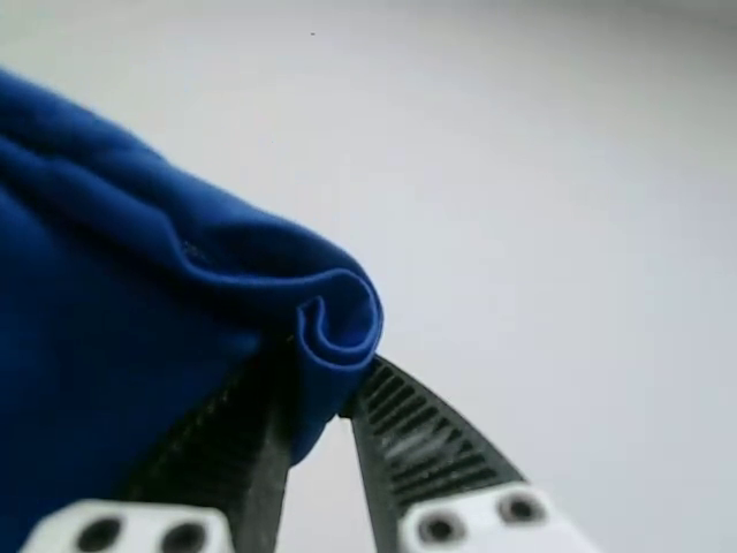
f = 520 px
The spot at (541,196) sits 44.4 centimetres from the camera.
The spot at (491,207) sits 43.6 centimetres from the camera.
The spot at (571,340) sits 36.9 centimetres from the camera.
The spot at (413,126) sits 50.0 centimetres from the camera.
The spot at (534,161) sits 46.9 centimetres from the camera.
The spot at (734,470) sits 31.6 centimetres from the camera.
